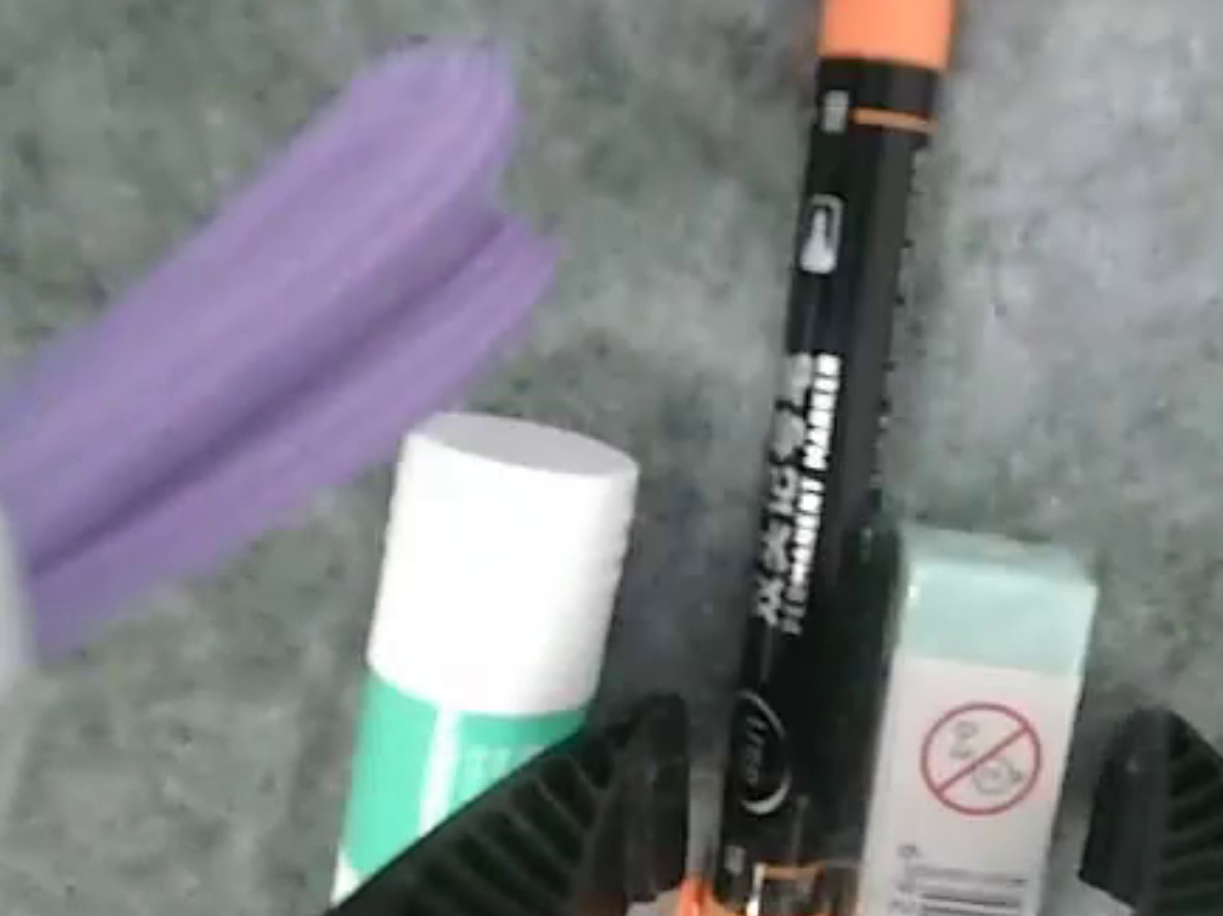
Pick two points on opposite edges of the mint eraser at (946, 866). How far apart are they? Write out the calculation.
Real span: about 1.6 cm
Opposite edges: (860, 854), (1041, 881)
Span in pixels = sqrt((1041 - 860)^2 + (881 - 854)^2) = 183 px
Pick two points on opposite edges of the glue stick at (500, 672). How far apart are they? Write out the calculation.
Real span: about 2.0 cm
Opposite edges: (368, 650), (596, 689)
Span in pixels = sqrt((596 - 368)^2 + (689 - 650)^2) = 231 px
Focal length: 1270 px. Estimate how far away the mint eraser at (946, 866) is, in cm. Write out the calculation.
Distance from the camera = focal length * real span / span in pixels = 1270 * 1.6 / 183 = 11.1 cm
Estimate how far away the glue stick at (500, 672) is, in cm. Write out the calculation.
Distance from the camera = focal length * real span / span in pixels = 1270 * 2.0 / 231 = 11.0 cm
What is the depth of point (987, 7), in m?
0.112
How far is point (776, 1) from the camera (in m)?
0.113
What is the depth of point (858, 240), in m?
0.107
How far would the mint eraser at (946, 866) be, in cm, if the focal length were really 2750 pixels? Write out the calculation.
Distance from the camera = focal length * real span / span in pixels = 2750 * 1.6 / 183 = 24.0 cm
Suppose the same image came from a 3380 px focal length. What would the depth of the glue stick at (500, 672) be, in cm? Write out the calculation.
Distance from the camera = focal length * real span / span in pixels = 3380 * 2.0 / 231 = 29.3 cm
